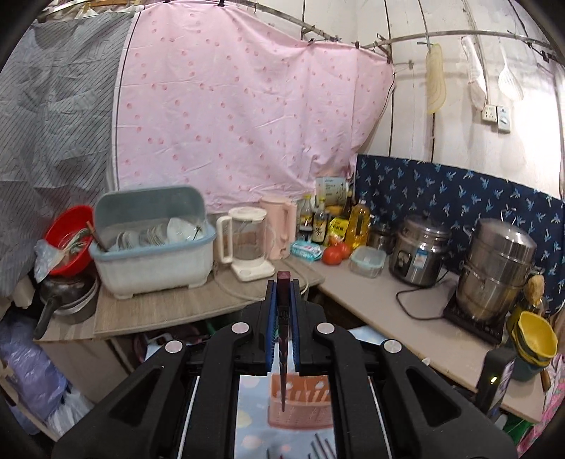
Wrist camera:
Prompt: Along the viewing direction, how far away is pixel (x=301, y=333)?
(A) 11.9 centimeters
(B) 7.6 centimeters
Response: B

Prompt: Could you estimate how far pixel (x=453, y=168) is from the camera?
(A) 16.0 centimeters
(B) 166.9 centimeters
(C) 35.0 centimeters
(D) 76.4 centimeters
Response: D

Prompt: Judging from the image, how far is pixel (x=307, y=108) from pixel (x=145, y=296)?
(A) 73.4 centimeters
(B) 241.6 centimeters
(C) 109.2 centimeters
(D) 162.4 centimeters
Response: C

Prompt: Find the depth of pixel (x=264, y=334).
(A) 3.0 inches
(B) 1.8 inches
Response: A

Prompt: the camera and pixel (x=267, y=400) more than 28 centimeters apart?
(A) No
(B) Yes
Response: B

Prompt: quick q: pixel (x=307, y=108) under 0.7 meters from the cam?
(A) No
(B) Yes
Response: A

